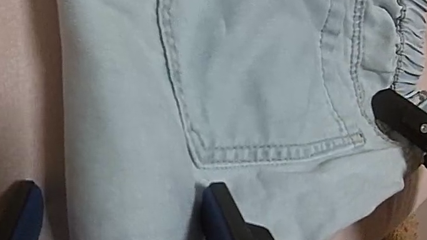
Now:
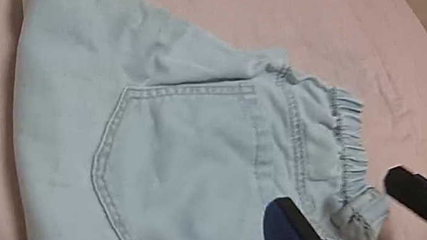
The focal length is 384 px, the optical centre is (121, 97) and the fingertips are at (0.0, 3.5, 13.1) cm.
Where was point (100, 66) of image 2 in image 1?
out of view
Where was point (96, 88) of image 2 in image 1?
out of view
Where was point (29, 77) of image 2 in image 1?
out of view
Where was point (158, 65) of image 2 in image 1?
out of view
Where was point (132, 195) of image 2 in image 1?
[191, 41]
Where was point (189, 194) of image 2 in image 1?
[260, 49]
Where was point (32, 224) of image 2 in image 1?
[73, 59]
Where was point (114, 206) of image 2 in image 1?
[175, 51]
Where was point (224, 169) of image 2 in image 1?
[299, 26]
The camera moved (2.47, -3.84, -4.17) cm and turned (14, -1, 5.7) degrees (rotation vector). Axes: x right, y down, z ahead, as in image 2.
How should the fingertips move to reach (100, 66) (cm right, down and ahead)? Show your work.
In image 1: out of view, so can't triangulate
Estimated depth ≈ 19.3 cm
Right of the camera = (x - centre x) · depth / focal length = (100 - 121) · 19.3 / 384 = -1.1 cm
Down from the camera = (y - centre y) · depth / focal length = (66 - 97) · 19.3 / 384 = -1.6 cm
Offset = (right, down, depth) - fingertips = (-1.1, -1.6, 19.3) - (0.0, 3.5, 13.1) = (-1.1, -5.1, 6.2) cm
Is that point where the fingertips would close? no
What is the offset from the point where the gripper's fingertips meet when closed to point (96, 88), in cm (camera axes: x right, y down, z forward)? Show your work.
In image 1: out of view, so can't triangulate
Estimated depth ≈ 18.9 cm
Right of the camera = (x - centre x) · depth / focal length = (96 - 121) · 18.9 / 384 = -1.2 cm
Down from the camera = (y - centre y) · depth / focal length = (88 - 97) · 18.9 / 384 = -0.4 cm
Offset = (right, down, depth) - fingertips = (-1.2, -0.4, 18.9) - (0.0, 3.5, 13.1) = (-1.2, -3.9, 5.8) cm
Is that point where the fingertips would close? no
